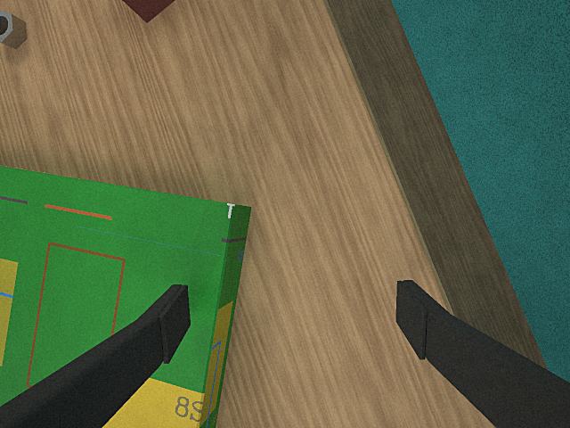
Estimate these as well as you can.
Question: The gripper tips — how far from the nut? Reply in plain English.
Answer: It's 208 millimeters.

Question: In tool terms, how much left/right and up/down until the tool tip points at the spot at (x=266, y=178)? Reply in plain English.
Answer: You'd go 12 millimeters to the left and 45 millimeters up.

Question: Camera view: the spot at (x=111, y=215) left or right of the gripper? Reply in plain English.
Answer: It's left for the spot at (x=111, y=215).

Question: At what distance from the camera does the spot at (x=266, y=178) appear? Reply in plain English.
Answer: 162 millimeters.

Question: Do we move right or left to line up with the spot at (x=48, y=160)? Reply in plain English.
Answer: Left, I think.

